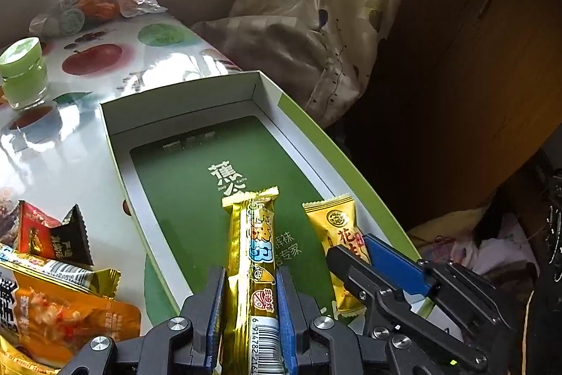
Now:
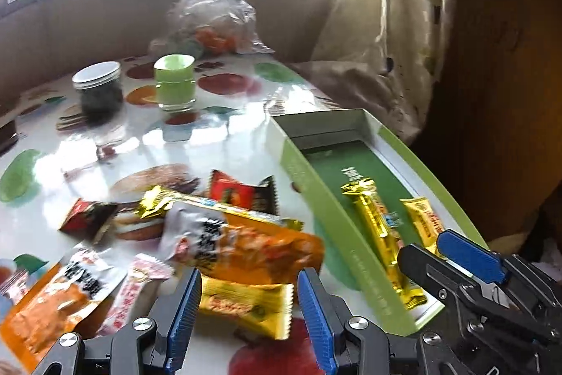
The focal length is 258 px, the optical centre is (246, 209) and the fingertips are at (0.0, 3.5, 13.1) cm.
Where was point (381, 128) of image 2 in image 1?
[282, 97]
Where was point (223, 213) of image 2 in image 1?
[14, 272]
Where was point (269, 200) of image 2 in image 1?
[75, 241]
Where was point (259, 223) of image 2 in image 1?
[52, 285]
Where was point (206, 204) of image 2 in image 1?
[1, 259]
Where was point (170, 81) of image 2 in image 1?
[13, 74]
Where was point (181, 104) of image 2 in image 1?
[30, 99]
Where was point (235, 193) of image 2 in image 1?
[37, 236]
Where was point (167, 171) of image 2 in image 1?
out of view
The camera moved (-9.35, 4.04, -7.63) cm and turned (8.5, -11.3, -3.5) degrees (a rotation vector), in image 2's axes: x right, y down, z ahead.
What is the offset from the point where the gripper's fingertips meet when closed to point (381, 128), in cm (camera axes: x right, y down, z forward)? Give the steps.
Same point in image 1: (282, 97)
Lens distortion: too large to triangulate
Depth by eye ≈ 28.3 cm
Right of the camera ≈ 17.0 cm
Down from the camera ≈ -10.3 cm
From the fingertips = (right, down, depth) - fingertips = (17.0, -10.3, 28.3) - (0.0, 3.5, 13.1) = (17.0, -13.8, 15.2) cm
Between the fingers? no
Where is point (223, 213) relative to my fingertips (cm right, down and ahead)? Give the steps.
Same point in image 1: (14, 272)
Lens distortion: too large to triangulate
Depth by eye ≈ 19.1 cm
Right of the camera = (x - centre x) · depth / focal length = (223 - 246) · 19.1 / 258 = -1.7 cm
Down from the camera = (y - centre y) · depth / focal length = (213 - 209) · 19.1 / 258 = 0.3 cm
From the fingertips = (right, down, depth) - fingertips = (-1.7, 0.3, 19.1) - (0.0, 3.5, 13.1) = (-1.7, -3.2, 6.0) cm
Between the fingers? no
